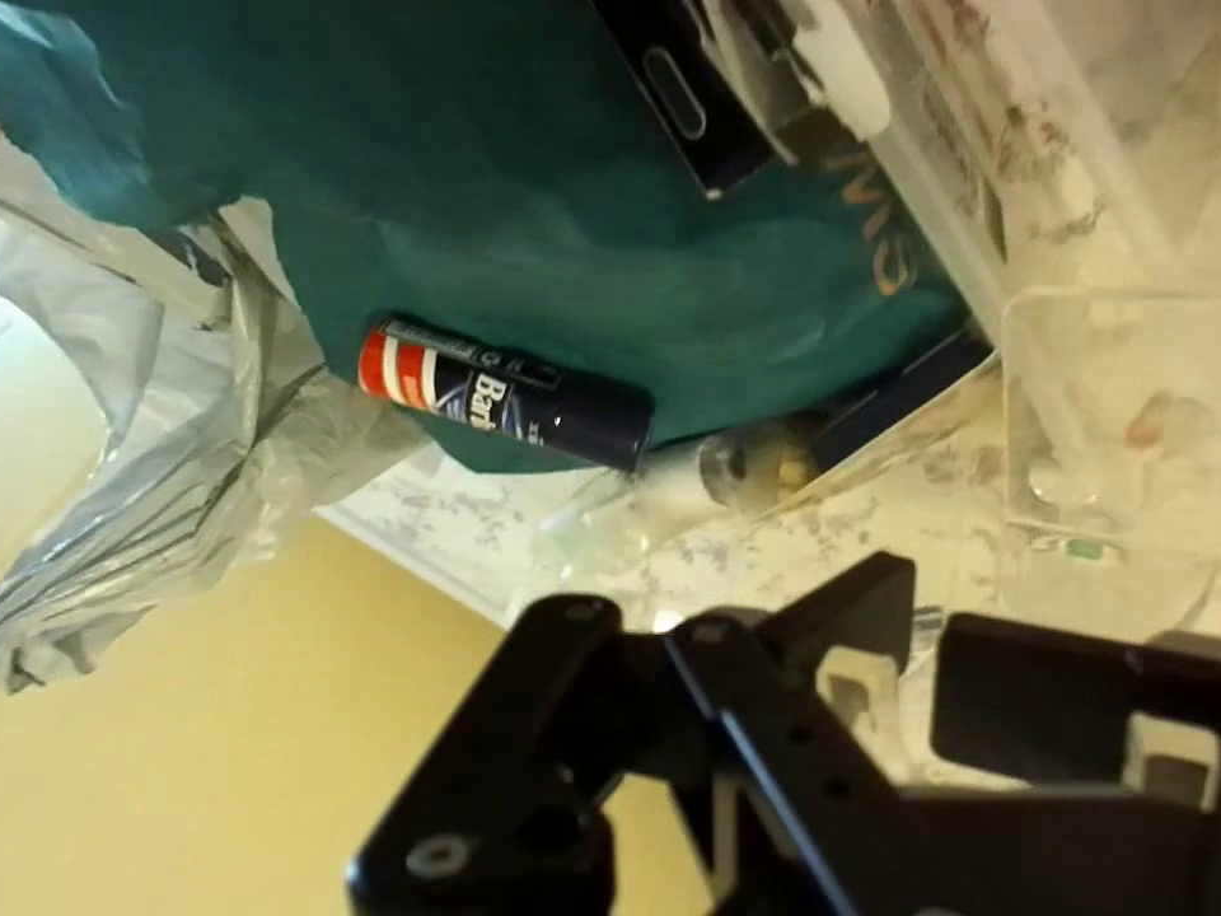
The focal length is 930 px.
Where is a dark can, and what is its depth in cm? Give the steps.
Location: (514, 395)
Edges: (360, 353), (646, 435)
Apparent size = √((646 − 360)² + (435 − 353)²) = 298 px
Actual size ≈ 12.6 cm
Distance from the camera = focal length × actual size ÷ apparent size = 930 × 12.6 ÷ 298 = 39.3 cm
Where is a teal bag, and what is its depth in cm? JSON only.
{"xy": [614, 294], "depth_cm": 35.2}
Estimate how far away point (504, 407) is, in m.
0.40
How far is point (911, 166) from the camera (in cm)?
27.8
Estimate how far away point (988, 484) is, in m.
0.76
